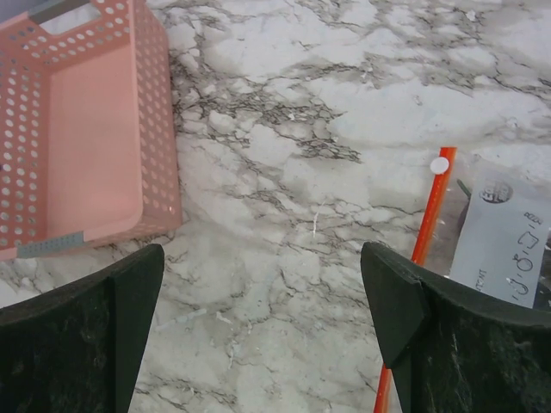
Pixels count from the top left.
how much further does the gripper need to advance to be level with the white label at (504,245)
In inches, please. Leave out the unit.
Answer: 1.9
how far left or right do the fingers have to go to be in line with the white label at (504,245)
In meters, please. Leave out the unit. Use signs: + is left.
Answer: -0.169
